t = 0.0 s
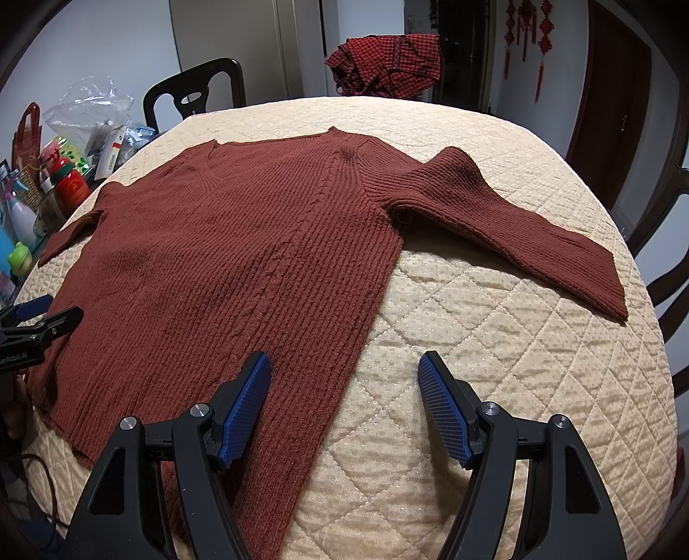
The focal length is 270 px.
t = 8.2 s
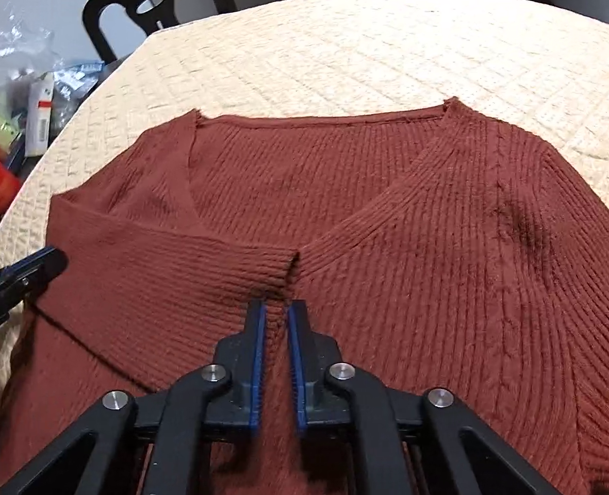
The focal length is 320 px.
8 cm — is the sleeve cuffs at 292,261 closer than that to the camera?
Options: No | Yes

No

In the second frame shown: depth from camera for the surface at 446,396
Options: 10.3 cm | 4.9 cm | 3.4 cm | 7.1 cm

7.1 cm

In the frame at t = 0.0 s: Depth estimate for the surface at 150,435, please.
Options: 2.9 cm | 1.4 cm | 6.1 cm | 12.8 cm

6.1 cm

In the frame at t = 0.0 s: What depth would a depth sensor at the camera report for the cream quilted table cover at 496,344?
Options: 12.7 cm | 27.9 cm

12.7 cm

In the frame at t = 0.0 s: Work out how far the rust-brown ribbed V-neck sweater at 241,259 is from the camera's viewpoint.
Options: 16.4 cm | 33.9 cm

16.4 cm

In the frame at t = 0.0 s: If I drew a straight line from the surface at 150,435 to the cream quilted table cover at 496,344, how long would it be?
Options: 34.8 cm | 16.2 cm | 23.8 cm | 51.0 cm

16.2 cm

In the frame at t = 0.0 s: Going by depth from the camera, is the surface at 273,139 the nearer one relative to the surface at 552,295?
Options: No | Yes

No

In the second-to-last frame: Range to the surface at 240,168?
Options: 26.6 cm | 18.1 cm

26.6 cm

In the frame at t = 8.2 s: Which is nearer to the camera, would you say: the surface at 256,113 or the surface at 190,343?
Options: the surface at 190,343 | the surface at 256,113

the surface at 190,343

